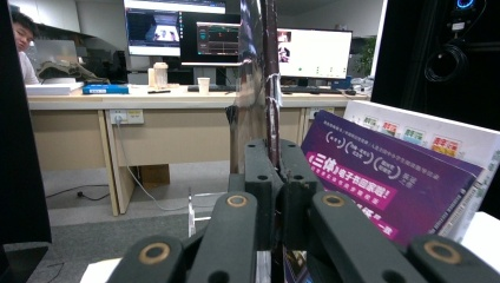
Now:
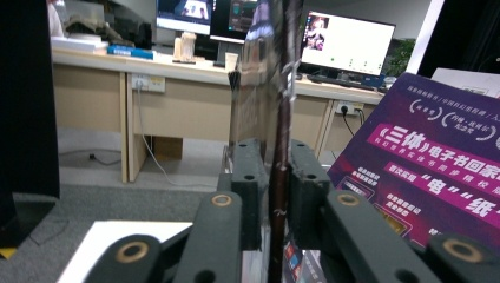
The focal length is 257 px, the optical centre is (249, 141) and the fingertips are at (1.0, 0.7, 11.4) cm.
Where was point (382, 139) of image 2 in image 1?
[311, 164]
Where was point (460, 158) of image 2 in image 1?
[355, 178]
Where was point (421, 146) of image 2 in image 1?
[334, 169]
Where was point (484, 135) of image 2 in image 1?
[367, 159]
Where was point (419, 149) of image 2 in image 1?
[333, 171]
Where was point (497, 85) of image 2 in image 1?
[382, 115]
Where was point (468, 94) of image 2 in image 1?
[358, 128]
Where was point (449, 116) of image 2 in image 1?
[349, 144]
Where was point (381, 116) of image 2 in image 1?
[308, 145]
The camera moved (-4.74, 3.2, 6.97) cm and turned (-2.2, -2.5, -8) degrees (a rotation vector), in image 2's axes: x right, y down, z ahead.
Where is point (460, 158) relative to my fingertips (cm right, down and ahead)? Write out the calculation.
Same point in image 1: (355, 178)
Lens distortion: small
With the camera's turn undone = (355, 178) rotated by (2.2, 2.5, 8) degrees = (362, 184)
Parallax in x = 362 - 460 = -98 px
Pixels from centre = 362 - 249 = 113 px
Depth = (focal length · move right - pixels from centre · move ahead) / parallax = (257 · (-4.74) - 113 · 6.97) / (-98) = (-1218.18 - 787.61) / (-98) = -2005.79 / (-98) = 20.5 cm
Right of the camera ≈ 17.0 cm
Down from the camera ≈ 1.4 cm
From the fingertips = (right, down, depth) - fingertips = (17.0, 1.4, 20.5) - (1.0, 0.7, 11.4) = (16.0, 0.7, 9.1) cm
Between the fingers? no
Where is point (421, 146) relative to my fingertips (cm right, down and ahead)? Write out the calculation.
Same point in image 1: (334, 169)
Lens distortion: small
With the camera's turn undone = (334, 169) rotated by (2.2, 2.5, 8) degrees = (342, 172)
Parallax in x = 342 - 421 = -79 px
Pixels from centre = 342 - 249 = 93 px
Depth = (focal length · move right - pixels from centre · move ahead) / parallax = (257 · (-4.74) - 93 · 6.97) / (-79) = (-1218.18 - 648.21) / (-79) = -1866.39 / (-79) = 23.6 cm
Right of the camera = (x - centre x) · depth / focal length = (421 - 249) · 23.6 / 257 = 15.8 cm
Down from the camera = (y - centre y) · depth / focal length = (146 - 141) · 23.6 / 257 = 0.5 cm
From the fingertips = (right, down, depth) - fingertips = (15.8, 0.5, 23.6) - (1.0, 0.7, 11.4) = (14.8, -0.2, 12.2) cm
Between the fingers? no
